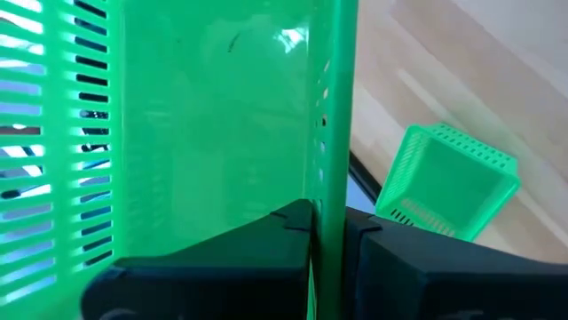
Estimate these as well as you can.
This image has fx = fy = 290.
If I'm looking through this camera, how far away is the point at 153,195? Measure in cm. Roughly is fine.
around 18 centimetres

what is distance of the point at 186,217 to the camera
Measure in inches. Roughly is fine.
around 7 inches

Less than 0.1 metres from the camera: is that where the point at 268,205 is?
no

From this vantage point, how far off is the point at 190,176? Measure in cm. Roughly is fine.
around 18 centimetres

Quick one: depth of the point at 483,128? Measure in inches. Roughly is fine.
around 12 inches

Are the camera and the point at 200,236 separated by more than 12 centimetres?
yes

